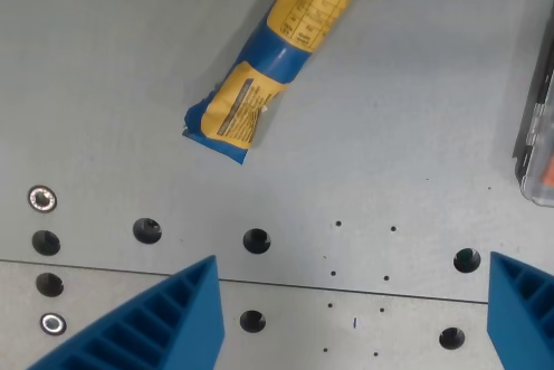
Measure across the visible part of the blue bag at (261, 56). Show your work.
True size: about 3.2 cm
Edge pixels: (244, 45), (294, 78)
Size in the image = sqrt((294 - 244)^2 + (78 - 45)^2) = 60 px
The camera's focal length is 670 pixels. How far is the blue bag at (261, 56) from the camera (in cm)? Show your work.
Distance from the camera = focal length * true size / size in the image = 670 * 3.2 / 60 = 35.7 cm
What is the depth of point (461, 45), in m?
0.396
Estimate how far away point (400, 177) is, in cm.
43.1
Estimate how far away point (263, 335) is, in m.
0.481
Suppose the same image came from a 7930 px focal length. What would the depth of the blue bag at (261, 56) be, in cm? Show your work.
Distance from the camera = focal length * true size / size in the image = 7930 * 3.2 / 60 = 422.9 cm
